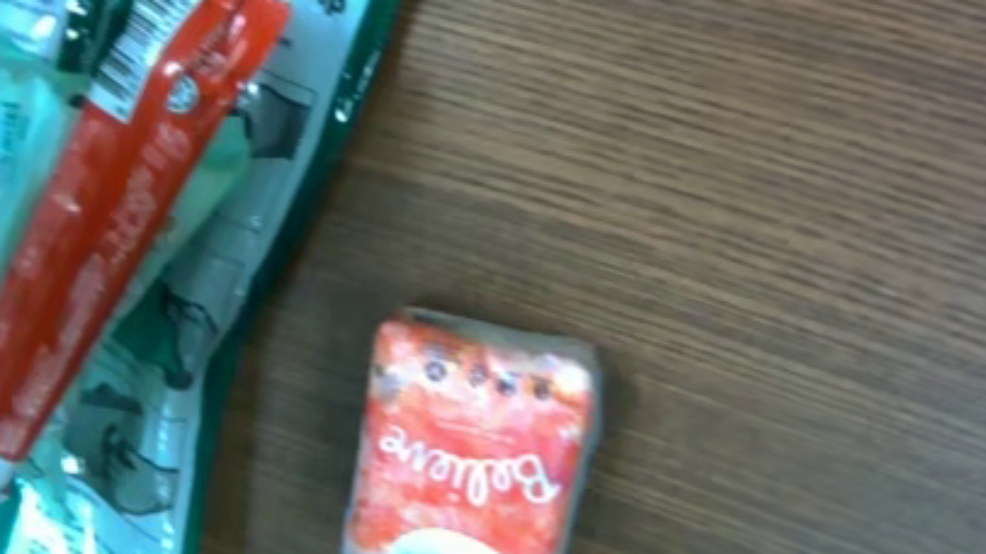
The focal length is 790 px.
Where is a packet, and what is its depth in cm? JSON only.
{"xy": [484, 389], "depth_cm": 18.5}
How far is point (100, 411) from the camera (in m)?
0.23
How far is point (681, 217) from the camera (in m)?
0.20
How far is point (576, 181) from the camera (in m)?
0.20
